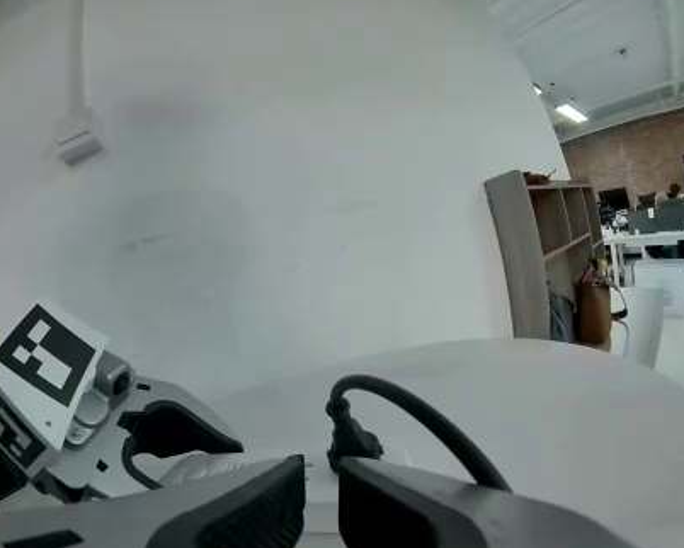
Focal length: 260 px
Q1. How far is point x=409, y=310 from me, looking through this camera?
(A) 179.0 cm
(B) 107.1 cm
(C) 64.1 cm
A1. (C) 64.1 cm

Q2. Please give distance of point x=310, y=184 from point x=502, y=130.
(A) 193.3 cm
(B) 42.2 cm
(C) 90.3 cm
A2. (C) 90.3 cm

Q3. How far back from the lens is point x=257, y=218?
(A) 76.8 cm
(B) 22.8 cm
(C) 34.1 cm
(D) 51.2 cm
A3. (D) 51.2 cm

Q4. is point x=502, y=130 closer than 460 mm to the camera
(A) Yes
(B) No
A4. (B) No

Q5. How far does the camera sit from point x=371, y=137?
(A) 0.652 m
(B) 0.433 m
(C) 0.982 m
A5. (A) 0.652 m

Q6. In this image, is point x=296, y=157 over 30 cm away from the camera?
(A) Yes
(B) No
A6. (A) Yes

